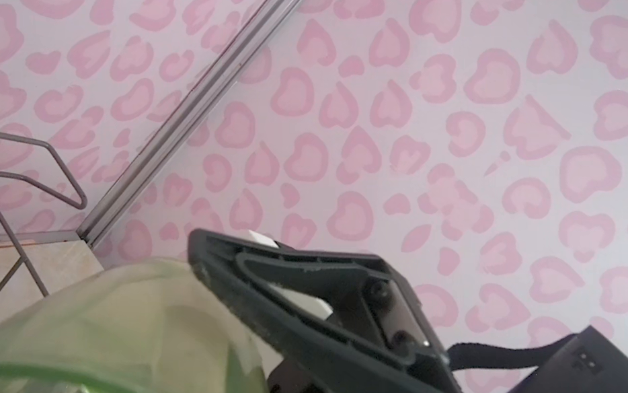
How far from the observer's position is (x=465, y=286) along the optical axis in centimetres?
65.8

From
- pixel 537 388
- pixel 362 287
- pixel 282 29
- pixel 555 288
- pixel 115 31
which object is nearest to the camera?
pixel 362 287

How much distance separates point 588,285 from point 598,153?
0.163 metres

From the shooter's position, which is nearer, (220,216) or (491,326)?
(491,326)

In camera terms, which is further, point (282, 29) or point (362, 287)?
point (282, 29)

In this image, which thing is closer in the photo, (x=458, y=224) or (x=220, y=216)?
(x=458, y=224)

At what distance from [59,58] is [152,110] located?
193 mm

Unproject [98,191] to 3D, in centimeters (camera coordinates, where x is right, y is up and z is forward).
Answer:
(-36.0, 0.7, 71.9)

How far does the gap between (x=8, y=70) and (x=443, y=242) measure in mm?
575

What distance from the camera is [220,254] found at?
119 mm

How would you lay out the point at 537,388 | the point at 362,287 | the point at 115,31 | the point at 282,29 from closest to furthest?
the point at 362,287, the point at 537,388, the point at 115,31, the point at 282,29

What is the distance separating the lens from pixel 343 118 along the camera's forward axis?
27.40 inches

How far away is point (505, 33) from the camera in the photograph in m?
0.653

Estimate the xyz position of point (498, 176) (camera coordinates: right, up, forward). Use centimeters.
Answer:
(25.1, 2.4, 65.2)

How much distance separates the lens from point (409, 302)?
0.153 meters

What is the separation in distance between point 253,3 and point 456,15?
0.951 ft

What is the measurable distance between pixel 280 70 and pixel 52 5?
348mm

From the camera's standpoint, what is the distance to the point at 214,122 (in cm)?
74.0

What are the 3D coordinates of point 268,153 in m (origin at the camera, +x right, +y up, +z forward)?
(-0.077, 0.063, 0.720)

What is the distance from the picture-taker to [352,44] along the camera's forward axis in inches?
27.36

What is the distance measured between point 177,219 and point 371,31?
16.39 inches

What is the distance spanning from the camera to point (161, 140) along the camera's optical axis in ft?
2.382

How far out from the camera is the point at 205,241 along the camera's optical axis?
0.118 metres
